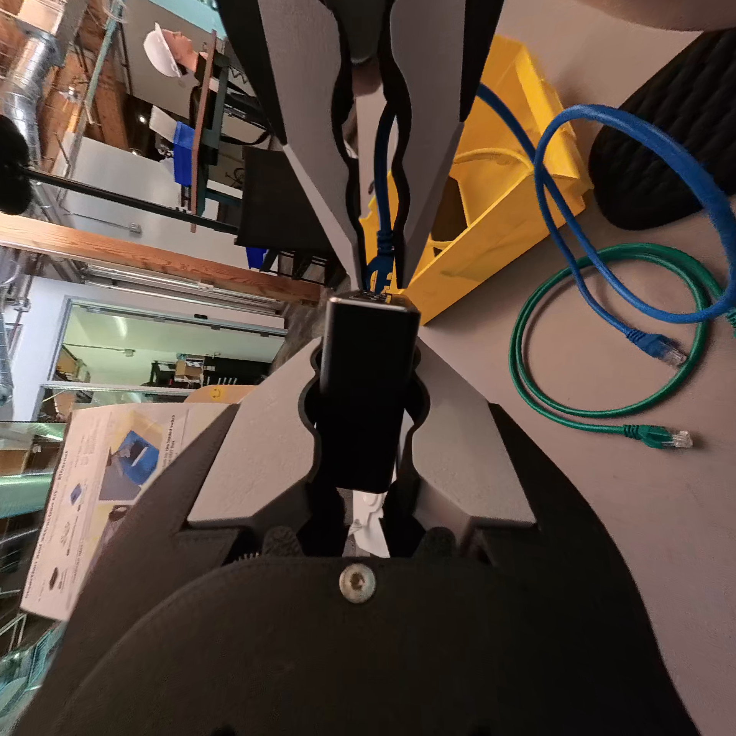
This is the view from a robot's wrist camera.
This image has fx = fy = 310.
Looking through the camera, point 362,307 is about 0.09 m away.
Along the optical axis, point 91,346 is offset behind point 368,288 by 4.47 m.
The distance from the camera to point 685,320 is 0.21 m.
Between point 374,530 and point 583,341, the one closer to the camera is point 583,341.
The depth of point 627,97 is 0.29 m.
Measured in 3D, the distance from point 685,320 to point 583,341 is 0.09 m.
